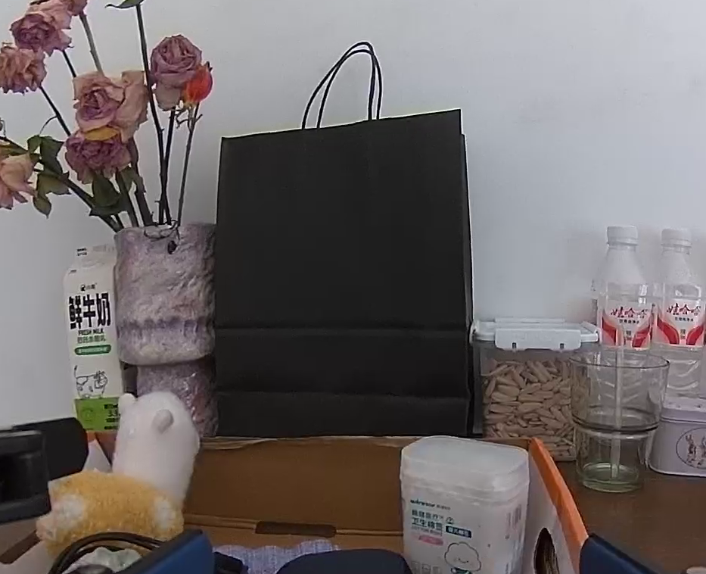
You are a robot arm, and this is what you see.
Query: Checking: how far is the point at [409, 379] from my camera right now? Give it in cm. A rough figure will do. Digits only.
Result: 50
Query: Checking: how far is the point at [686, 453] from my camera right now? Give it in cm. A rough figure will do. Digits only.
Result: 42
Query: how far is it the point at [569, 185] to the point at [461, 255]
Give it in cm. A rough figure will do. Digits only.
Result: 18
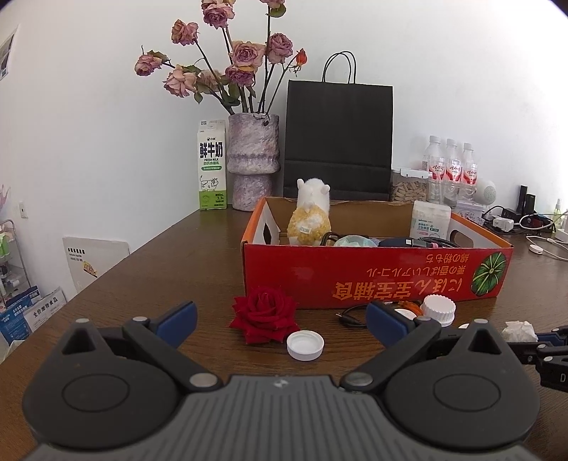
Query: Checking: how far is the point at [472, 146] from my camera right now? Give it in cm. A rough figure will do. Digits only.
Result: 60
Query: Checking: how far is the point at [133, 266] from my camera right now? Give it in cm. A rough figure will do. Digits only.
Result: 34
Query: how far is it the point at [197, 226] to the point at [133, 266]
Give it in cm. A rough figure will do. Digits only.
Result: 21
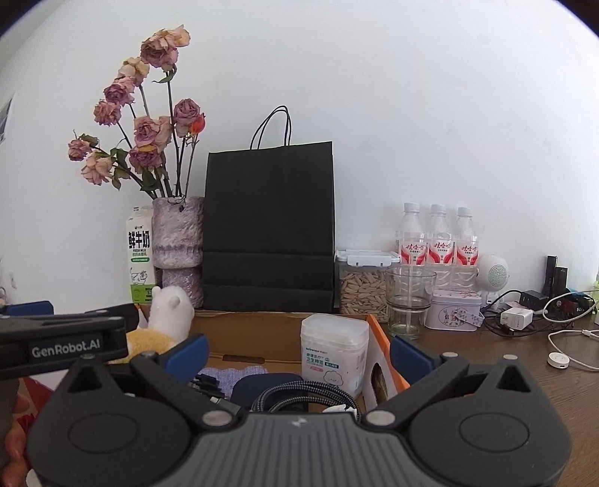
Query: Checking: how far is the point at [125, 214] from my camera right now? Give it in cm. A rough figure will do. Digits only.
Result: 66
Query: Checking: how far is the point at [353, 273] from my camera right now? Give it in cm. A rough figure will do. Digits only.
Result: 48
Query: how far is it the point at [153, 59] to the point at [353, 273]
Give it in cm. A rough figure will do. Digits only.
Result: 51
